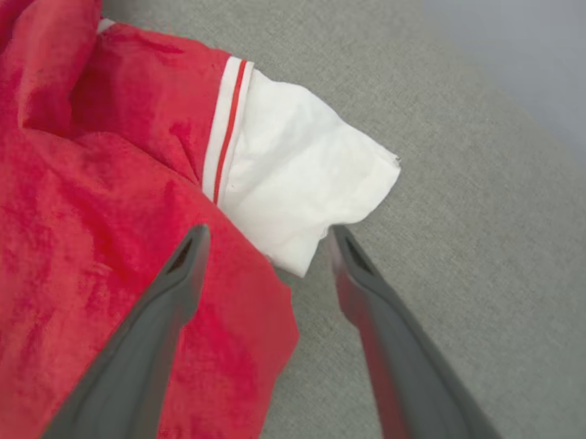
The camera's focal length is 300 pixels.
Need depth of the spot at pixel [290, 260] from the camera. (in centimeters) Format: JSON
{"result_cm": 18}
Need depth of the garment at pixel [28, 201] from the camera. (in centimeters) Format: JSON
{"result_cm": 15}
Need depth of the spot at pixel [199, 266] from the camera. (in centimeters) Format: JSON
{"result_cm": 9}
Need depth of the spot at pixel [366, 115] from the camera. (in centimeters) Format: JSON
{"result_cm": 21}
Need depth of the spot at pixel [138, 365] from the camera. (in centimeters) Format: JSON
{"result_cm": 6}
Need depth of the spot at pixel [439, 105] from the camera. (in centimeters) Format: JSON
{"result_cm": 23}
